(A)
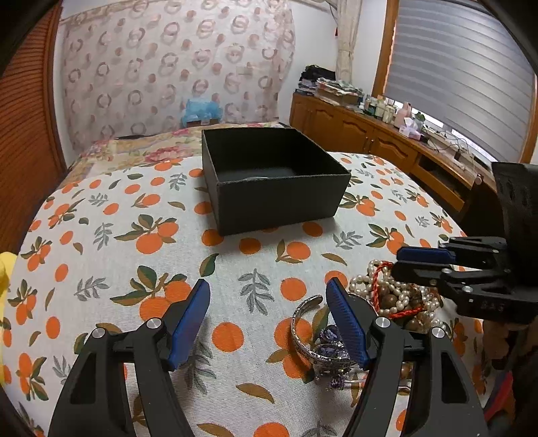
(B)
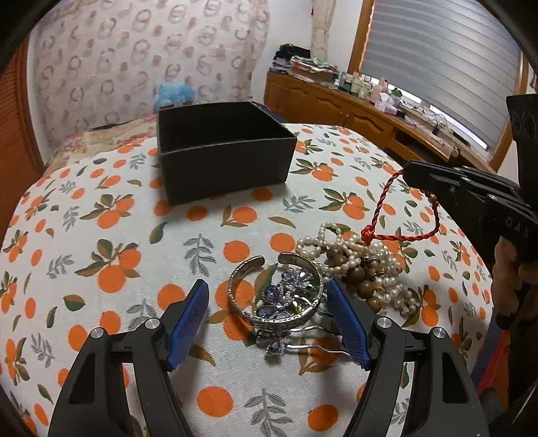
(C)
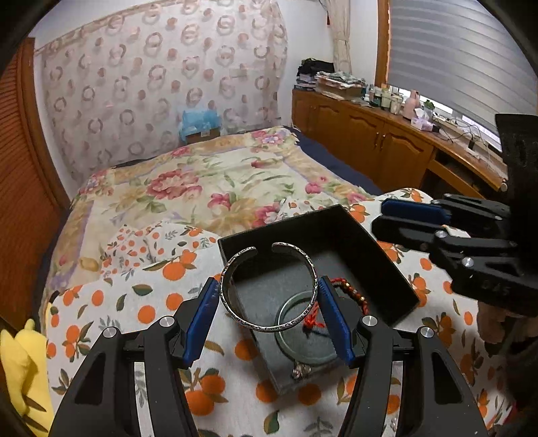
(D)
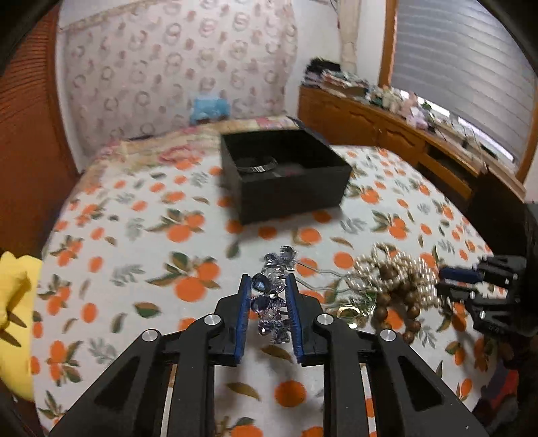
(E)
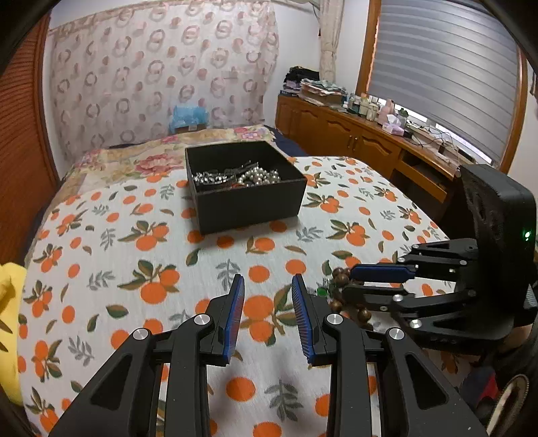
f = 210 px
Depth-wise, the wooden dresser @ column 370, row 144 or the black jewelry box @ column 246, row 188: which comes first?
The black jewelry box.
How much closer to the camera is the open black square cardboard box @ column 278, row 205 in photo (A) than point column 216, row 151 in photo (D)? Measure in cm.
79.5 centimetres.
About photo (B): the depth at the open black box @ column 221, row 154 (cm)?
Approximately 16.1 centimetres.
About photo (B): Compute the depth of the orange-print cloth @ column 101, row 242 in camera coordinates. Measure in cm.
Approximately 13.6 centimetres.
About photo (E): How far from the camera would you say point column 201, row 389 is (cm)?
Approximately 4.8 centimetres.
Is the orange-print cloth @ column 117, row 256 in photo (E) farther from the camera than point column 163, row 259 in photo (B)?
Yes.
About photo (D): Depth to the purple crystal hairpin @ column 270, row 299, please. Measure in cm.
Approximately 11.9 centimetres.
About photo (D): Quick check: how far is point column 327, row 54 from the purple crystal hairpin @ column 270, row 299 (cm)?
Approximately 247.0 centimetres.
